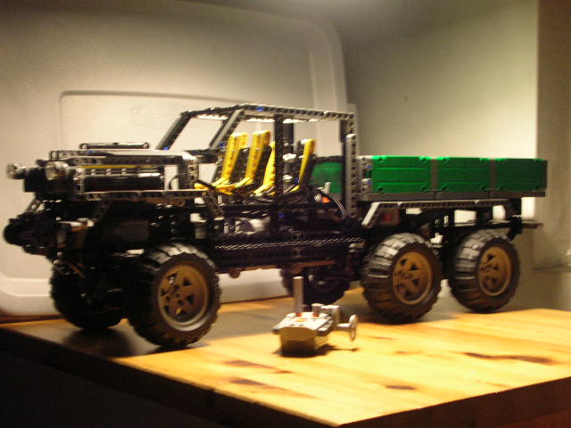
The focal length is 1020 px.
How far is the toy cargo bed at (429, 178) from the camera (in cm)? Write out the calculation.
Endpoints: (311, 176), (546, 176)
Actual size ≈ 28.1 cm
Size in pixels = 546 - 311 = 235 px
Distance = focal length · actual size / size in pixels = 1020 · 28.1 / 235 = 122.0 cm
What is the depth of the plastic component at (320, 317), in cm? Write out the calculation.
Endpoints: (272, 328), (357, 328)
Actual size ≈ 7.8 cm
Size in pixels = 357 - 272 = 85 px
Distance = focal length · actual size / size in pixels = 1020 · 7.8 / 85 = 93.6 cm
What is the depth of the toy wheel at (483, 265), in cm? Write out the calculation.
Endpoints: (483, 229), (483, 312)
Actual size ≈ 9.5 cm
Size in pixels = 312 - 229 = 83 px
Distance = focal length · actual size / size in pixels = 1020 · 9.5 / 83 = 116.7 cm
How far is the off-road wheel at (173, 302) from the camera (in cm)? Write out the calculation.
Endpoints: (174, 243), (173, 348)
Actual size ≈ 9.6 cm
Size in pixels = √((174 - 173)² + (348 - 243)²) = 105 px
Distance = focal length · actual size / size in pixels = 1020 · 9.6 / 105 = 93.3 cm
